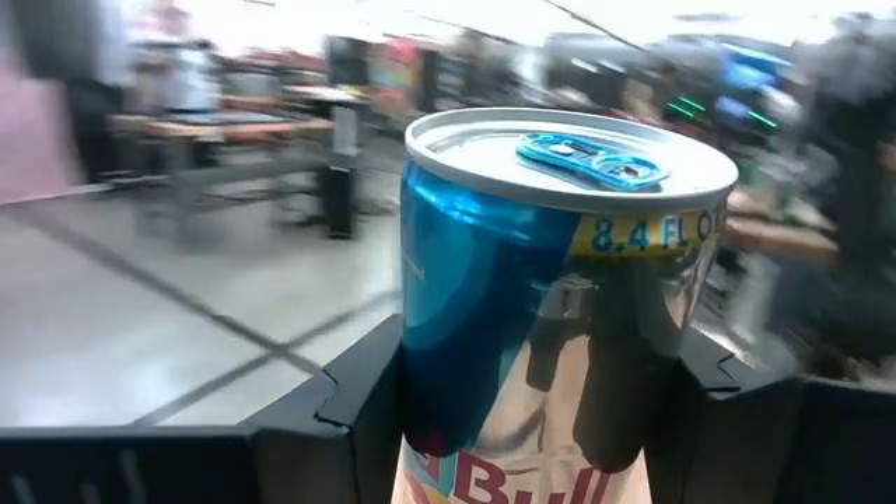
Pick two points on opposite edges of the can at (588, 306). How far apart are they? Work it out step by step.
Real size ≈ 4.6 cm
Endpoints: (404, 305), (692, 308)
Size in pixels = √((692 - 404)² + (308 - 305)²) = 288 px
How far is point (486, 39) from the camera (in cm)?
509.1
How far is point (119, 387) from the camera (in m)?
1.744
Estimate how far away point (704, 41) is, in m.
4.477
